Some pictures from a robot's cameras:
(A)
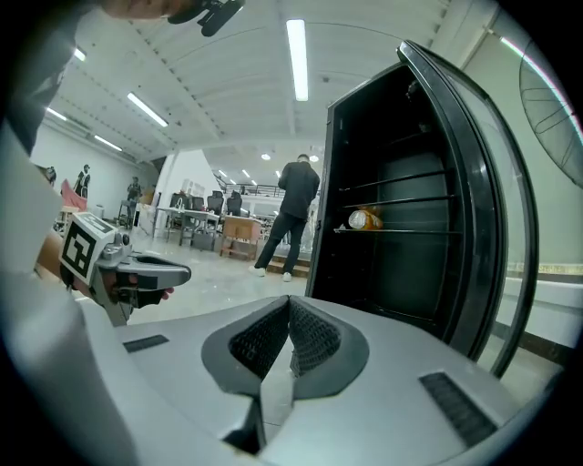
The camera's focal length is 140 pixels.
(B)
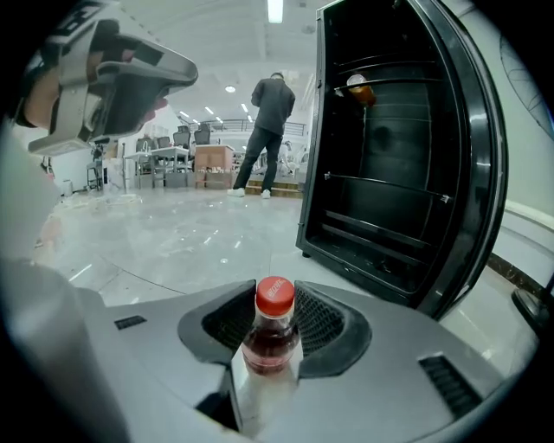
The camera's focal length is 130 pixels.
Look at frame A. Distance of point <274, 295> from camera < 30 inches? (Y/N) N.
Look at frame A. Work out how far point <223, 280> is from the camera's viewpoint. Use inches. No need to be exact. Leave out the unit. 48
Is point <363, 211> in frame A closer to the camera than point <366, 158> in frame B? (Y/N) Y.
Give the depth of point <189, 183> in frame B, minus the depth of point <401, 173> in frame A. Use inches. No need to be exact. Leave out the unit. 78
